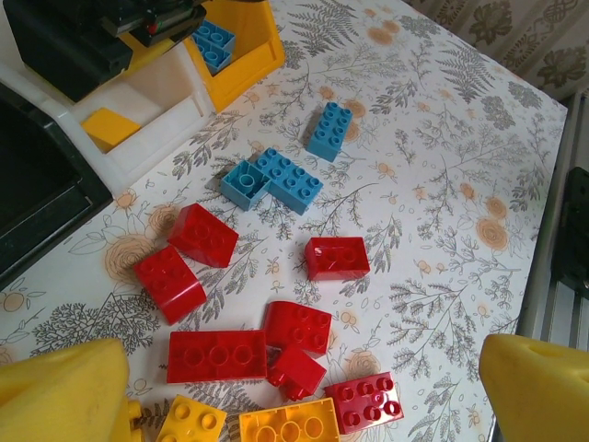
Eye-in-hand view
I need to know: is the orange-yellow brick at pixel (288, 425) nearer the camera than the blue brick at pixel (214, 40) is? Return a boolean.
True
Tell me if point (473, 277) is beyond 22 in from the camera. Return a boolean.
False
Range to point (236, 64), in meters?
0.345
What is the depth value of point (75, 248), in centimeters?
26.7
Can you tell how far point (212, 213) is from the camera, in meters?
0.312
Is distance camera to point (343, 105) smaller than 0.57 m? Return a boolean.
True
